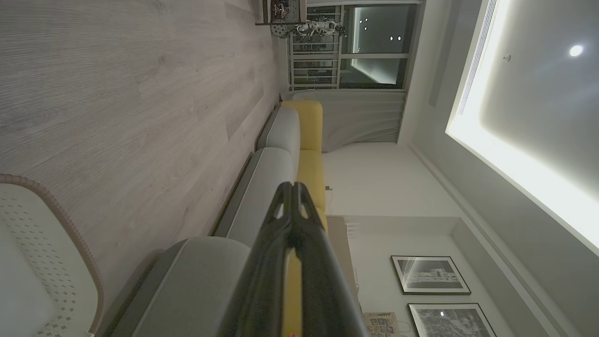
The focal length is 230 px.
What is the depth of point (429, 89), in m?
3.876
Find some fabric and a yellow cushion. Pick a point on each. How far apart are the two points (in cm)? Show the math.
Fabric: pixel (362, 113), depth ≈ 392.8 cm
Yellow cushion: pixel (309, 108), depth ≈ 308.1 cm
Difference across the image ≈ 97.6 cm
Depth difference = 392.8 - 308.1 = 84.7 cm
Distance = sqrt(difference across the image^2 + depth difference^2) = sqrt(97.6^2 + 84.7^2) = 129.2 cm
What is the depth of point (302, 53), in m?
3.804
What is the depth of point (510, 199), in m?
2.302
